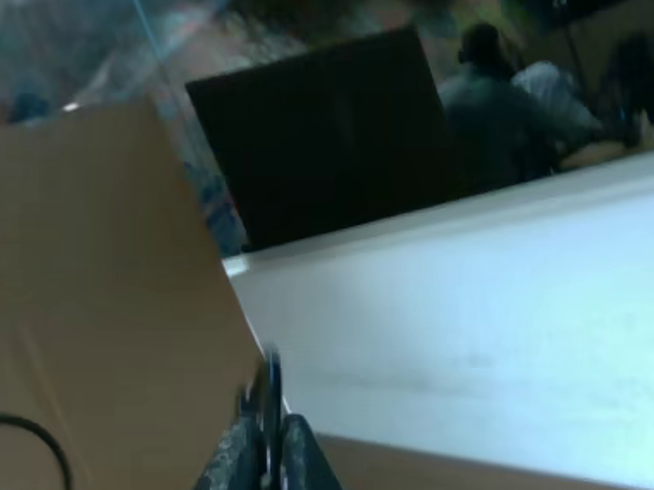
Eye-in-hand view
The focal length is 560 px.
**Question:** Let me know the depth of the surface at (28, 86). In cm, please. No need to be exact. Don't use digits.
**Answer:** One hundred eighty-three centimetres

**Question:** depth from camera for the surface at (369, 279)
In cm, please. No need to be exact. Don't use digits.
**Answer:** Eighty-nine centimetres

**Question:** What's the spatial distance between the surface at (635, 231) and the surface at (86, 45), in cm? No need to be exact. Don't use digits.
**Answer:** One hundred sixty centimetres

**Question:** how far away is the surface at (240, 78) from the surface at (286, 346)
In cm, please. No need to be exact. Don't use digits.
**Answer:** Fifty-eight centimetres

**Question:** what is the distance from camera to the surface at (86, 45) minus the distance to the surface at (240, 78)
In cm, please. No need to be exact. Don't use digits.
**Answer:** Forty-six centimetres

**Question:** From the camera, how far is the surface at (635, 231), in cm? No need to be exact. Don't use digits.
**Answer:** Sixty centimetres

**Question:** Compare the surface at (286, 346) with the surface at (599, 277): which one is closer to the camera?
**Answer:** The surface at (599, 277)

